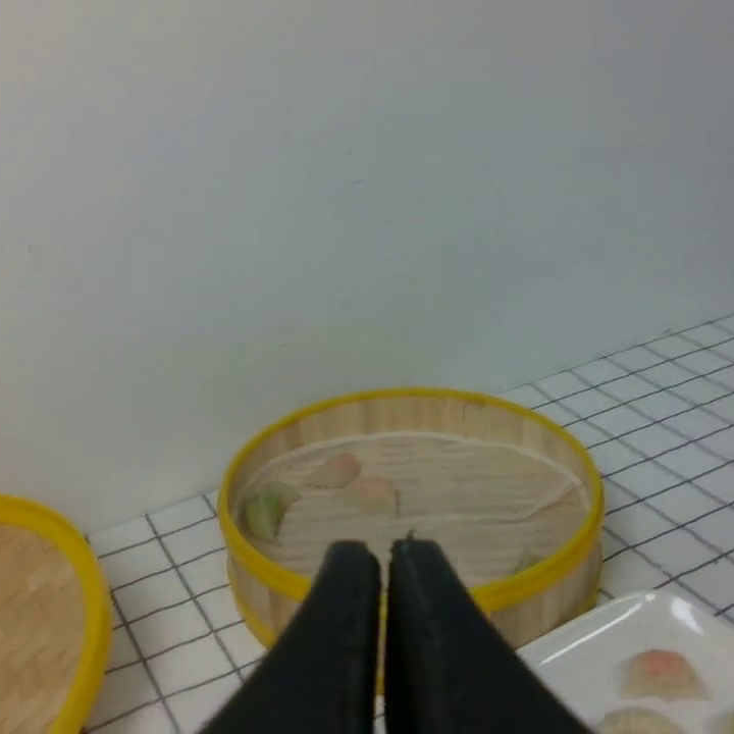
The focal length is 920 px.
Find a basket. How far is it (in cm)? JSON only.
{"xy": [411, 397], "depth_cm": 73.3}
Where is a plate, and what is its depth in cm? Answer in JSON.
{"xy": [625, 621], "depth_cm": 56.1}
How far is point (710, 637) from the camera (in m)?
0.545
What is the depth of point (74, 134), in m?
0.570
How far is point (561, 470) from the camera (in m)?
0.648
